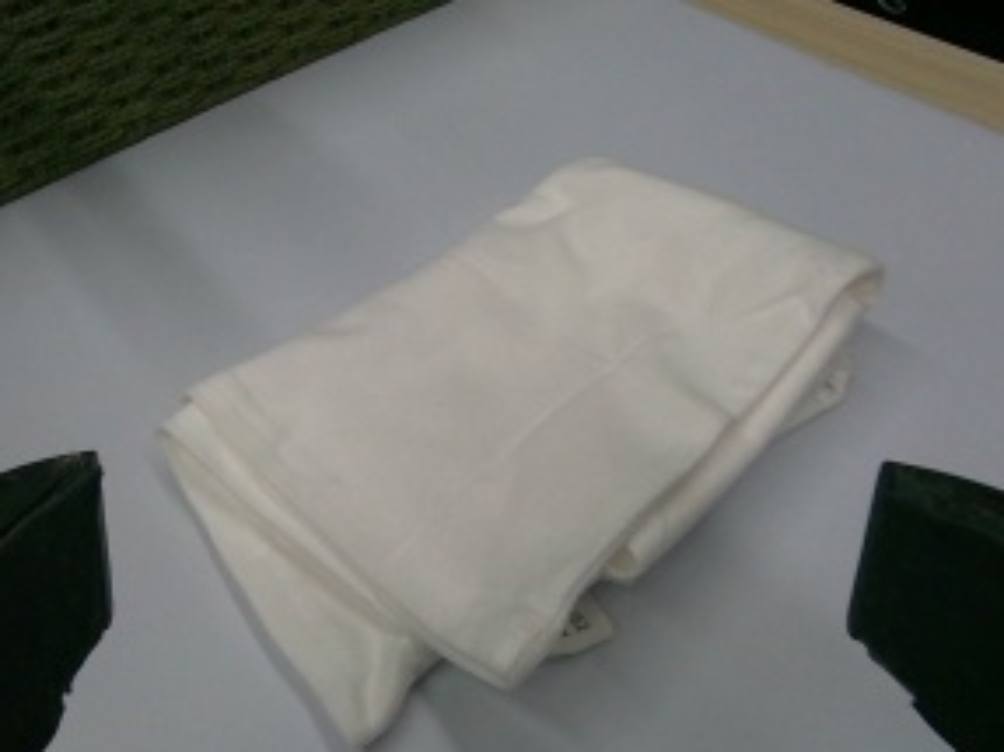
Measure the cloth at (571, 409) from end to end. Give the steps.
Actual span ~ 21.5 cm
Edges: (246, 603), (841, 249)
Apparent span = sqrt((841 - 246)**2 + (603 - 249)**2) = 692 px
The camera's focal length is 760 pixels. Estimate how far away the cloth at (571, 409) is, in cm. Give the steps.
Depth = focal length * actual span / apparent span = 760 * 21.5 / 692 = 23.6 cm
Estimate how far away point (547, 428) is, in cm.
22.9
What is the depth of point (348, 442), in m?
0.238
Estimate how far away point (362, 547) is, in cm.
21.9
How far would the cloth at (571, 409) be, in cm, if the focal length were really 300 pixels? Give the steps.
Depth = focal length * actual span / apparent span = 300 * 21.5 / 692 = 9.3 cm
